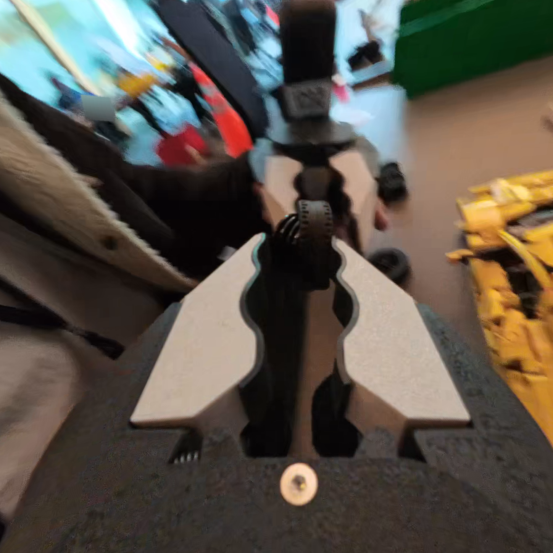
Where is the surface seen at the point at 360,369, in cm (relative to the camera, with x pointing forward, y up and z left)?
(7.2, -2.2, -2.0)

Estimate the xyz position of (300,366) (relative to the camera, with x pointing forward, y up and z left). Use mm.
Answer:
(268, -79, -23)

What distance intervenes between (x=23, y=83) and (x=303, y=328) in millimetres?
5069

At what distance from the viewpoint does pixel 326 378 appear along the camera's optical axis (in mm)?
250

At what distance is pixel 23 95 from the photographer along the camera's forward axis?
31.5 cm

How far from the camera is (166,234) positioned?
0.411m

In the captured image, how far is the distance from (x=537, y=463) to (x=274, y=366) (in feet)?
0.715

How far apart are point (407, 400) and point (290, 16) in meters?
0.241

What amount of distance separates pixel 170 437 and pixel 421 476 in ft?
0.152

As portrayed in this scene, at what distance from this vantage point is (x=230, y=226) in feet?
1.416

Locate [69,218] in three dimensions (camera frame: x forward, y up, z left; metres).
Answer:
(0.305, 0.054, 0.190)

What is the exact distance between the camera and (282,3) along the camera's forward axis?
7.87 inches

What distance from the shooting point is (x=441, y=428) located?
0.059 metres

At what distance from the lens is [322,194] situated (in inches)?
9.93

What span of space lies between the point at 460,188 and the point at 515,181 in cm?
7.9

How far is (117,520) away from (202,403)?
0.023m

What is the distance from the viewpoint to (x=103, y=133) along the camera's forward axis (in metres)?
4.022

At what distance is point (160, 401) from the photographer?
6.9cm
